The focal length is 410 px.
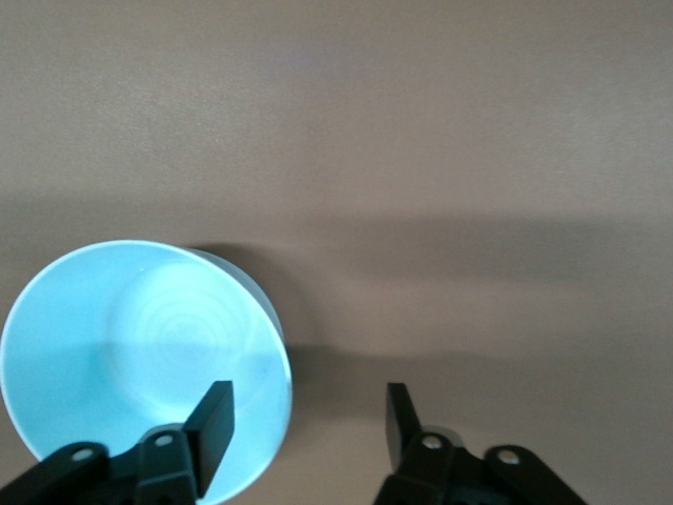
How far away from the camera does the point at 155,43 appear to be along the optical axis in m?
0.180

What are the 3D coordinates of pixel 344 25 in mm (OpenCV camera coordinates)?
(2, -100, 177)

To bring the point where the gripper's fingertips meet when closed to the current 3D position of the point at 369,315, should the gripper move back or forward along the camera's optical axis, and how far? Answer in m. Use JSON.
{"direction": "forward", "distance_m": 0.036}

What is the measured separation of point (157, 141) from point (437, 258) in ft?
0.467

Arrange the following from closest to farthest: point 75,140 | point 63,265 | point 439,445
point 439,445
point 63,265
point 75,140

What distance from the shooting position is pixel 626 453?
0.209 m

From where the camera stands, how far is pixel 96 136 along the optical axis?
0.188 meters

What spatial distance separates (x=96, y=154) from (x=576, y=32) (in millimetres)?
223

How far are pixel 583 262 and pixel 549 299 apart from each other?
2.3 centimetres

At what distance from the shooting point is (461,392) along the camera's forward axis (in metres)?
0.206

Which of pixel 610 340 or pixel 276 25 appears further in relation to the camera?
pixel 610 340

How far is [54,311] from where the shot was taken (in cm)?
17.3

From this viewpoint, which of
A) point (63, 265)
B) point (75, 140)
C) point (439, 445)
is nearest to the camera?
point (439, 445)

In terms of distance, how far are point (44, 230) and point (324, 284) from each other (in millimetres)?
139

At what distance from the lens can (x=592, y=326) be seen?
0.198 meters

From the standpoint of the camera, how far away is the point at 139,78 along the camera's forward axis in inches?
7.20

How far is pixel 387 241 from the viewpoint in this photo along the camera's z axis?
0.193m

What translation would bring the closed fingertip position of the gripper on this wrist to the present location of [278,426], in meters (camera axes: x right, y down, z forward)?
(-0.015, 0.014, 0.010)

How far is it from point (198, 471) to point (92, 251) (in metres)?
0.095

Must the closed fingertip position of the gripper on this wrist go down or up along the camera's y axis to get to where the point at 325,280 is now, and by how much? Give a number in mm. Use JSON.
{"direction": "up", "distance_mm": 47}

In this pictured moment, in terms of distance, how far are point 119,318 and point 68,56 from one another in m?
0.123

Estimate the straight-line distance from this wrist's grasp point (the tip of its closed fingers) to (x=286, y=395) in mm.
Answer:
11

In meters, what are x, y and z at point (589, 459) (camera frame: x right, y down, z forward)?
(0.131, 0.107, 0.211)

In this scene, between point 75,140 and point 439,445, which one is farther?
point 75,140

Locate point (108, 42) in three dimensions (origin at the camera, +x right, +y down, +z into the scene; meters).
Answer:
(-0.103, -0.095, 0.181)

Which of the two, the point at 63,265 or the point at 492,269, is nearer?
the point at 63,265

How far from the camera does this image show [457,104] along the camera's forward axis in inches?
7.14
